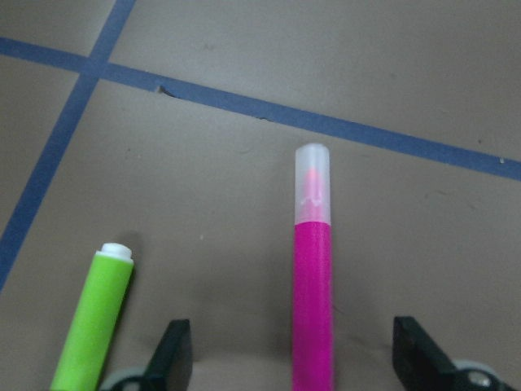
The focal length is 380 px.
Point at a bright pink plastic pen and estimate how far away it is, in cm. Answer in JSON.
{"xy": [312, 268], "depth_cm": 15.2}
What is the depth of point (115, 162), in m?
0.175
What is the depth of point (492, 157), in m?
0.179
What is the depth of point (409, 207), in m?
0.171
